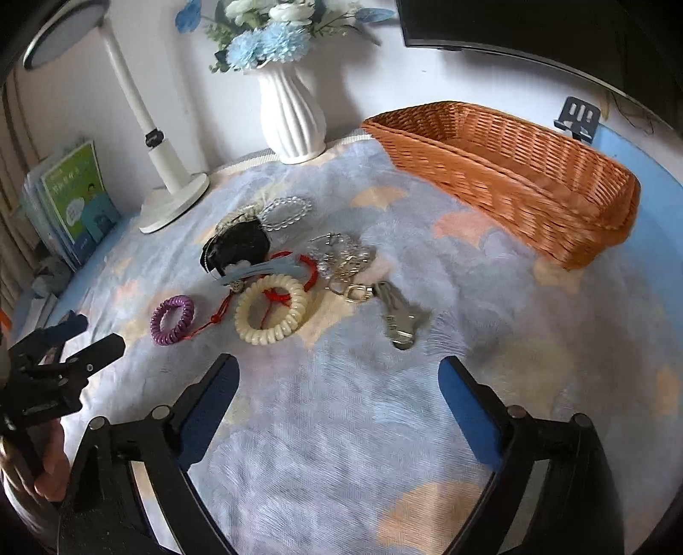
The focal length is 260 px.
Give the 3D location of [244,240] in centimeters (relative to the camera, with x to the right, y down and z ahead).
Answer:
(-7.9, -3.6, 20.4)

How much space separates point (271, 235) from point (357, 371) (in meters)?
0.165

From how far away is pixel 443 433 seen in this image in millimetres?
108

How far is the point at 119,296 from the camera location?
252 mm

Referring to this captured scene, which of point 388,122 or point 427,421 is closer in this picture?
point 427,421

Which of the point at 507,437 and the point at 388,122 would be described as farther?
the point at 388,122

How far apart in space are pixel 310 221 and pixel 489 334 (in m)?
0.187

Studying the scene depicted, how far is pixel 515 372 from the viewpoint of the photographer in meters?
0.117

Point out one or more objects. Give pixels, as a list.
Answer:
- cream spiral hair tie (270,316)

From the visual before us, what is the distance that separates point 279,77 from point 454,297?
1.109 feet

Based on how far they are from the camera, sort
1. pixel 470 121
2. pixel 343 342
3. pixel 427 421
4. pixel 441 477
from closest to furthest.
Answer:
pixel 441 477 < pixel 427 421 < pixel 343 342 < pixel 470 121

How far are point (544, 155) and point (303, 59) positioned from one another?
0.379 m

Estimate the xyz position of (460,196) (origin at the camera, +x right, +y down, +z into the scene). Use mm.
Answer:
(113, -82, 220)

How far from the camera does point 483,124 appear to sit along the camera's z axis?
273mm

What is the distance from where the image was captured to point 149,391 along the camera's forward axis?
15.4cm

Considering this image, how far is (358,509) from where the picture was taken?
0.090 metres

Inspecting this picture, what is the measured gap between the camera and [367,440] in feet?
0.377

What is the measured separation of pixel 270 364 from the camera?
0.156m
